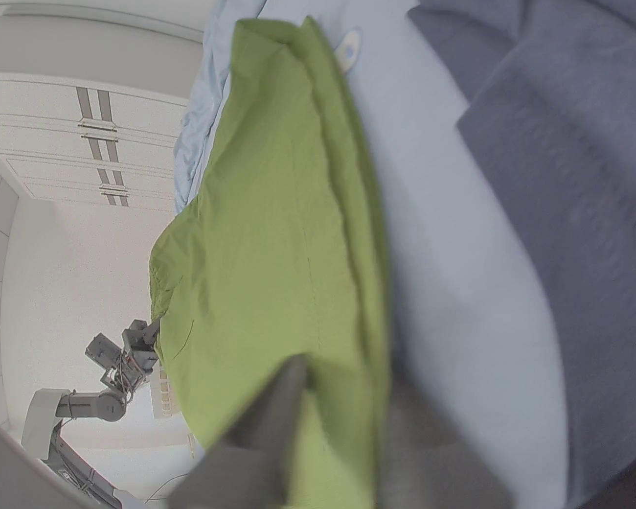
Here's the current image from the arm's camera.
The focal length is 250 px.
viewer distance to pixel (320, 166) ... 3.5 inches
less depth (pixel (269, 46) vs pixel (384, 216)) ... pixel (384, 216)
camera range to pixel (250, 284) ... 5.6 inches
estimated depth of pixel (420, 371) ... 2.6 inches
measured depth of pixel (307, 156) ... 3.8 inches
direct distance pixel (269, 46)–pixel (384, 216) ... 4.5 inches
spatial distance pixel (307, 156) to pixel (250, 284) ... 3.2 inches
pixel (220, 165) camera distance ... 7.1 inches
